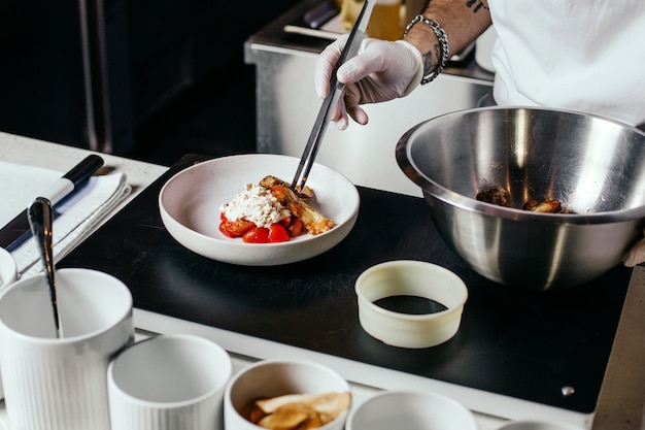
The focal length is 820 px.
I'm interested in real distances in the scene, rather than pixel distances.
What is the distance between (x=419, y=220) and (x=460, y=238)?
0.23 m

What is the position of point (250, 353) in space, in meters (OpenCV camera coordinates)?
(-0.08, 0.16, 0.95)

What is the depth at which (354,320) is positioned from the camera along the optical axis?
97 centimetres

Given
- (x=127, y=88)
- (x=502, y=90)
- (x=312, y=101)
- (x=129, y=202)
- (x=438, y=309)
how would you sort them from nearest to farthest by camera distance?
1. (x=438, y=309)
2. (x=129, y=202)
3. (x=502, y=90)
4. (x=312, y=101)
5. (x=127, y=88)

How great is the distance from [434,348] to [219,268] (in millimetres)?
307

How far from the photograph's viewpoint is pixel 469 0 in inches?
64.5

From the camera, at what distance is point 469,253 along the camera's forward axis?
39.1 inches

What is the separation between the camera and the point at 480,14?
164 cm

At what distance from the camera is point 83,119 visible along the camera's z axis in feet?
10.1

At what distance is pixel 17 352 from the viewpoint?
0.71m

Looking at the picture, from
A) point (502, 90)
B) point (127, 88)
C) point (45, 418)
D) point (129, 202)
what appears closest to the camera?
point (45, 418)

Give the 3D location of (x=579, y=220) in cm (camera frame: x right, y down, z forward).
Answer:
(28, 1, 88)

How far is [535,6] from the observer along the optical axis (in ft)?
4.62

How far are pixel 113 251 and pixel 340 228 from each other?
308mm

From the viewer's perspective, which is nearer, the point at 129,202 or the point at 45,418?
the point at 45,418

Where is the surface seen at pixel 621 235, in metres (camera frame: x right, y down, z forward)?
(0.34, 0.02, 0.93)

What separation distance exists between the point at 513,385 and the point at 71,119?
8.23 ft

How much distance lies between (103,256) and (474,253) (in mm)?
484

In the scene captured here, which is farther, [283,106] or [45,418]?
[283,106]

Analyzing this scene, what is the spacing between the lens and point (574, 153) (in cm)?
118

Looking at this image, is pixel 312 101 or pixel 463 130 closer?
pixel 463 130

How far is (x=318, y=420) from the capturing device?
0.69 metres

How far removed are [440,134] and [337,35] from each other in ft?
3.65
